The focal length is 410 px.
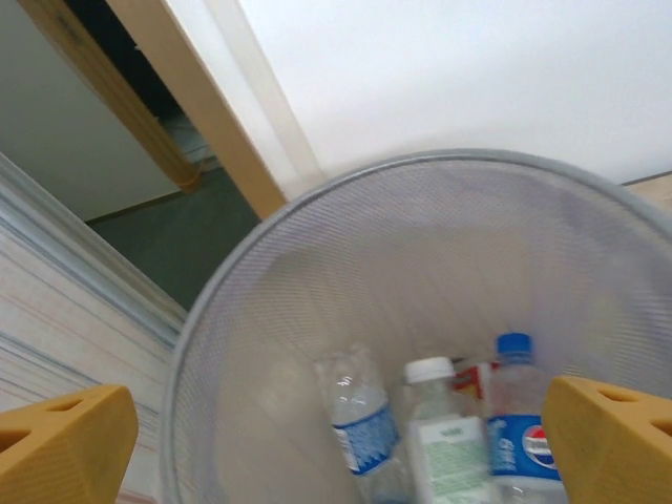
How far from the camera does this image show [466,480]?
0.999ft

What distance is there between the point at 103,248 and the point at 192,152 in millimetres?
2173

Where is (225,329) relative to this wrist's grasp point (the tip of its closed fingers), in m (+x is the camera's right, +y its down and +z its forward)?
(-0.068, 0.016, 0.165)

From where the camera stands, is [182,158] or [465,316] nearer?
[465,316]

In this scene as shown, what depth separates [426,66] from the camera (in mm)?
426

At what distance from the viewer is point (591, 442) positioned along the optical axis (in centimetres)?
7.6

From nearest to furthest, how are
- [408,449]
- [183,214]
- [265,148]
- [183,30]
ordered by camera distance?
[408,449] → [183,30] → [265,148] → [183,214]

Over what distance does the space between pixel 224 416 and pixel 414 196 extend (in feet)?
0.61

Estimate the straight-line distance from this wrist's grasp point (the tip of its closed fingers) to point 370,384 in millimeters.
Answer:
237

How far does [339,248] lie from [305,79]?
22.4 centimetres

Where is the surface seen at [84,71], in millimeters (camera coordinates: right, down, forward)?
(-1129, -810, 1848)

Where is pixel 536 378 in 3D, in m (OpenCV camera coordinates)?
(0.163, 0.103, 0.323)

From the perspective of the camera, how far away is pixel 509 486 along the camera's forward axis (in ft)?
0.93

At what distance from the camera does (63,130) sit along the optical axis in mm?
2070

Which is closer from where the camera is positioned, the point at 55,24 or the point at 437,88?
the point at 437,88

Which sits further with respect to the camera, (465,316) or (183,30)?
(183,30)

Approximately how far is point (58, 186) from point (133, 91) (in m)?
0.76

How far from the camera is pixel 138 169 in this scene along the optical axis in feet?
7.52

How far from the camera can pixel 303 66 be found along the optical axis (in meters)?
0.43

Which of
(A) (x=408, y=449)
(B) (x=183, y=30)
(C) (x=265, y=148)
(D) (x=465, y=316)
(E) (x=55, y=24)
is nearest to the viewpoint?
(A) (x=408, y=449)

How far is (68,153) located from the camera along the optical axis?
217.6 centimetres

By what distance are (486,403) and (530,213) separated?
16.9 centimetres

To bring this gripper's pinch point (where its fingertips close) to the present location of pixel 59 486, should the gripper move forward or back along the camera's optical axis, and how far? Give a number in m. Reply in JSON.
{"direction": "back", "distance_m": 0.023}

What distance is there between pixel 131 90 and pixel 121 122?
166 mm

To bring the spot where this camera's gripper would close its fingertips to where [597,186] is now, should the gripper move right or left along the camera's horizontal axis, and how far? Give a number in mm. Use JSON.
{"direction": "right", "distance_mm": 135}

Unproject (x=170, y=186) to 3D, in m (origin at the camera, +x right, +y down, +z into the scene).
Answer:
(-0.944, -0.369, 2.391)

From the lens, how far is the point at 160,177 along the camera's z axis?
2350mm
